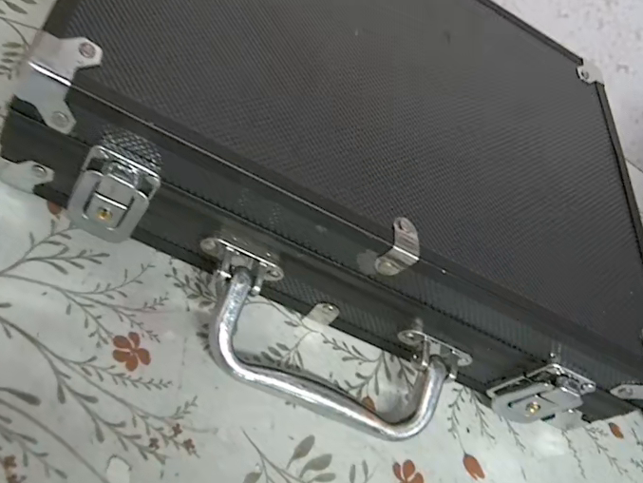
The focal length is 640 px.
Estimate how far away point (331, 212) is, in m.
0.230
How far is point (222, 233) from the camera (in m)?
0.245
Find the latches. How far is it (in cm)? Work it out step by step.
Pixel: (113, 183)
Edges: (76, 181), (145, 212)
Apparent span = √((145 - 76)² + (212 - 181)²) = 76 px
Physical span ≈ 2.6 cm
Distance = focal length · physical span / apparent span = 640 · 2.6 / 76 = 21.9 cm
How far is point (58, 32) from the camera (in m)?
0.211
